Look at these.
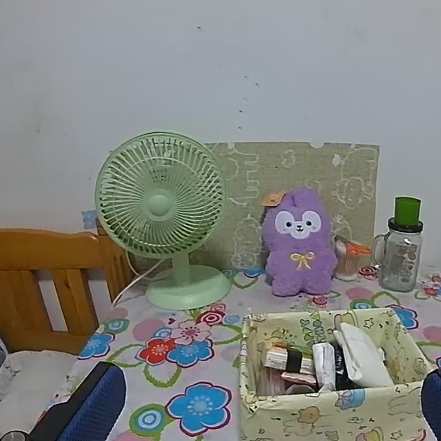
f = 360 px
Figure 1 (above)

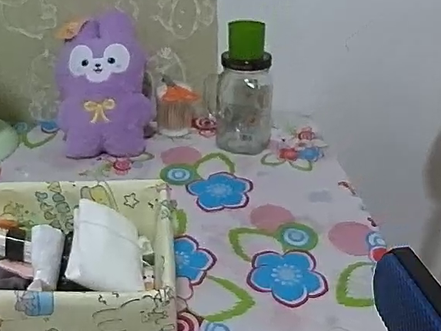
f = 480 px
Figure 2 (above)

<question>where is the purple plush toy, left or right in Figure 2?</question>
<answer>left</answer>
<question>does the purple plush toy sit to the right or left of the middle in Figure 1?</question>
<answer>right</answer>
